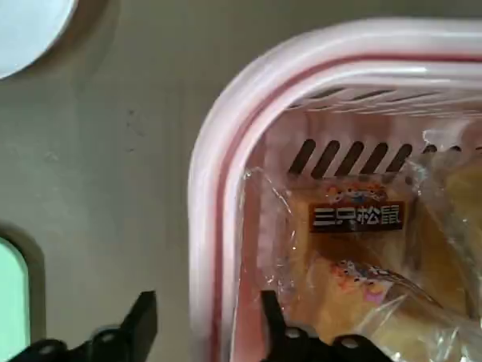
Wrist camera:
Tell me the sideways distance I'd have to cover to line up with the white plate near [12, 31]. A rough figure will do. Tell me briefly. It's 14 cm to the left.
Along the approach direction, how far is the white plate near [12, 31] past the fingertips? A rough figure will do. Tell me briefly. That'd be 8 cm.
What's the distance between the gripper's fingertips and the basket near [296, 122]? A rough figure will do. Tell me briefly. Approximately 14 cm.
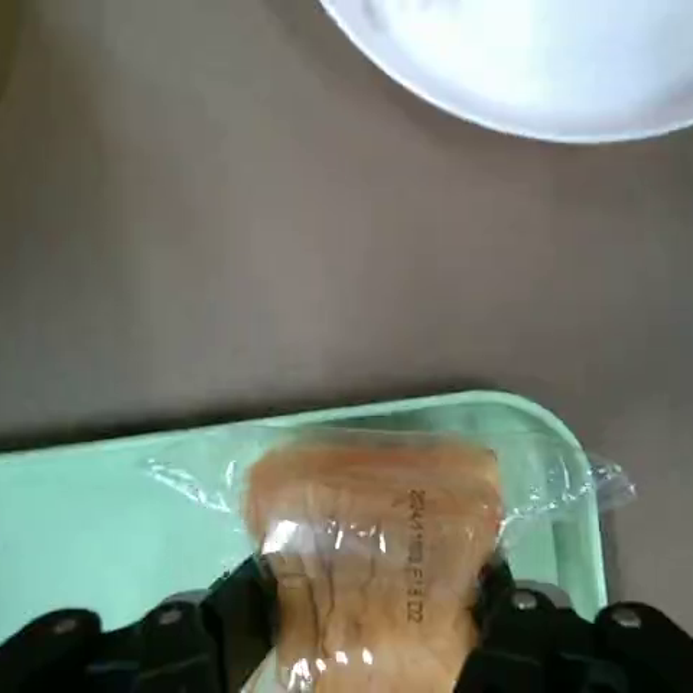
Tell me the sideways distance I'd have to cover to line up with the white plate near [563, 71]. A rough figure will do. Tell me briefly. It's 5 cm to the right.
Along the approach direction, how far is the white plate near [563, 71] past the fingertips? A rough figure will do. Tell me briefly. That'd be 3 cm.
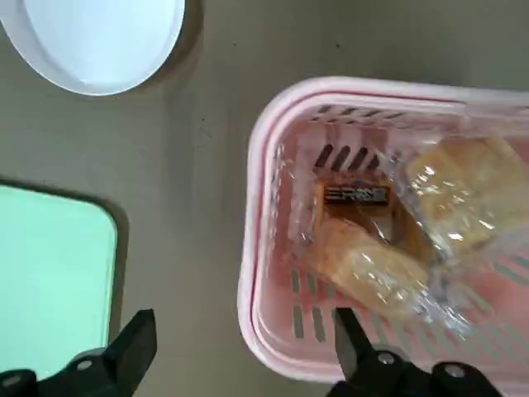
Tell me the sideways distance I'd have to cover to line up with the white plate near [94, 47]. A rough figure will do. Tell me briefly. It's 17 cm to the left.
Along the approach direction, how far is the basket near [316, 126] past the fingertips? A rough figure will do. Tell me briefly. That'd be 19 cm.
